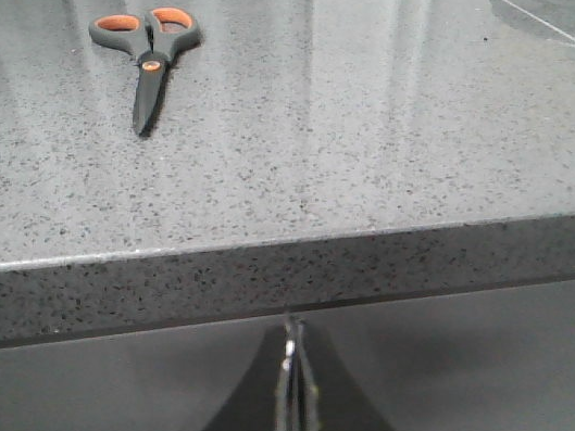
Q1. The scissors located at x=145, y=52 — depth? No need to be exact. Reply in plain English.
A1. Roughly 36 cm.

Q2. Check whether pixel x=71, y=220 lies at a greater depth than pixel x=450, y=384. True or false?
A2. False.

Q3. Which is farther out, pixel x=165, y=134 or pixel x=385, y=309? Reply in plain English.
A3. Pixel x=165, y=134 is the more distant one.

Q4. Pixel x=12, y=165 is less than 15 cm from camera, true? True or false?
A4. False.

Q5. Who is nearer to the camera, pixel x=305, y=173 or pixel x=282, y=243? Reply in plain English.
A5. That would be pixel x=282, y=243.

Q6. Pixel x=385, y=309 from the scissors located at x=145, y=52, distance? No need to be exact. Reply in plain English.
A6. I get 24 cm.

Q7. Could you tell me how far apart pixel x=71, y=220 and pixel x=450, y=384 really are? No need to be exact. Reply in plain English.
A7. Estimated: 21 cm.

